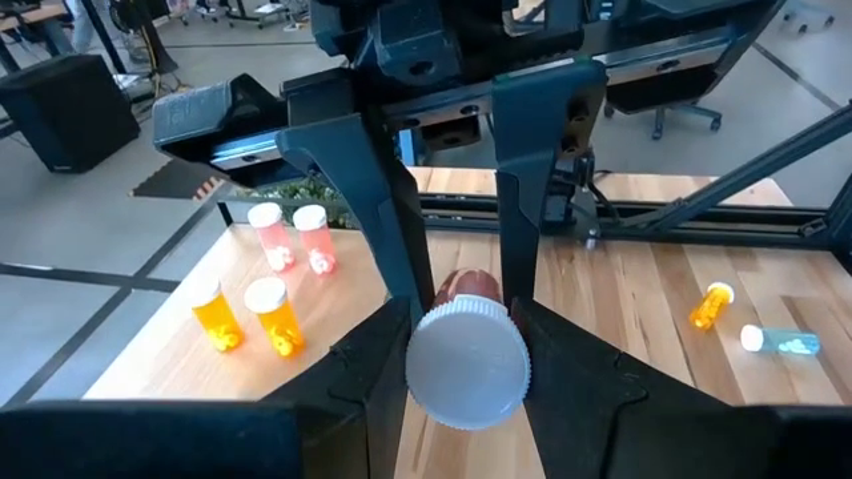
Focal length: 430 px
If you slide a card upward over the picture from the bottom, which of the white cap @ (466,357) or the pink bottle @ (309,217) disappears sooner?
=> the white cap
Suppose a sound pulse were emitted from the camera. Which would it hit sooner, the white cap @ (466,357) or the pink bottle @ (309,217)?
=> the white cap
If this photo were mirrored left-to-right, would the white cap @ (466,357) then appear to the left of the pink bottle @ (309,217)?
=> yes
Counting sideways only, which of the pink bottle @ (309,217) or the white cap @ (466,357) sits farther from the right side of the frame?
=> the pink bottle
